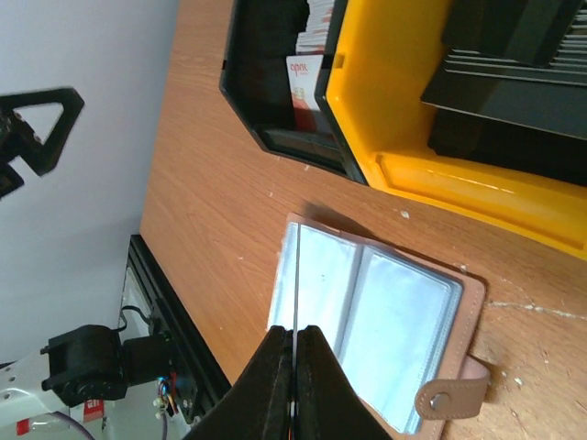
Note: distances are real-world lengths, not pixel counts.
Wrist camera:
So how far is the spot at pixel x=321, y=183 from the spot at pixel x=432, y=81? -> roughly 0.120 metres
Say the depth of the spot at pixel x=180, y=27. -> roughly 0.542 metres
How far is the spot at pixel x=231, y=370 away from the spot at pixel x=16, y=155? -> roughly 0.285 metres
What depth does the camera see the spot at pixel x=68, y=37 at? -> roughly 0.551 metres
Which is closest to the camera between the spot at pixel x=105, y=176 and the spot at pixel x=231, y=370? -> the spot at pixel x=231, y=370
